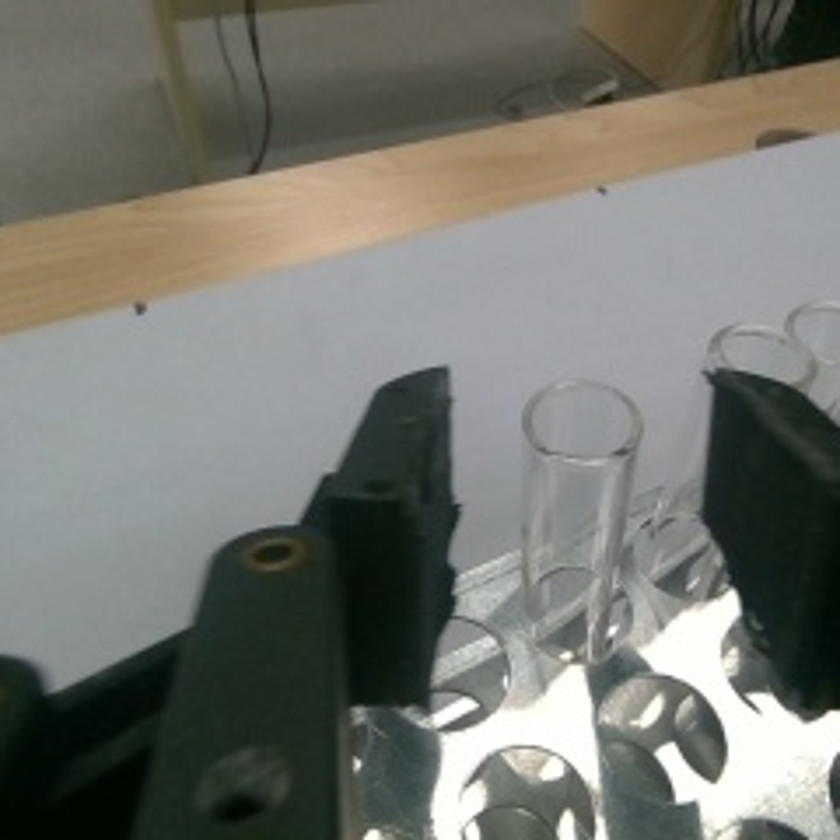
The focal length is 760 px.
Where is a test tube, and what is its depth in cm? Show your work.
Location: (572, 470)
Endpoints: (526, 523), (624, 523)
Apparent size = 624 - 526 = 98 px
Real size ~ 1.3 cm
Depth = focal length * real size / apparent size = 760 * 1.3 / 98 = 10.1 cm
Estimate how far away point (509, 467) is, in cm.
23.9
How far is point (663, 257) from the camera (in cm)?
31.9
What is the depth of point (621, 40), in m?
2.032
